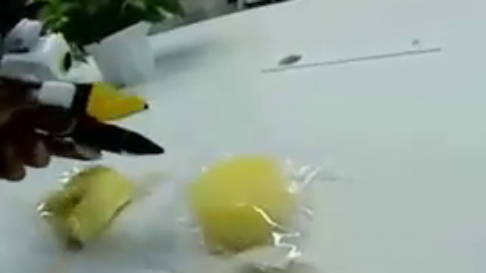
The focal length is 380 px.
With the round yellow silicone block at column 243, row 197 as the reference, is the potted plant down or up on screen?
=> Up.
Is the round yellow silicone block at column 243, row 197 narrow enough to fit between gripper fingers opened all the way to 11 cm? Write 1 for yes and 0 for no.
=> 1
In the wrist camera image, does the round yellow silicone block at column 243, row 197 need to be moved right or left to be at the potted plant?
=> Left.
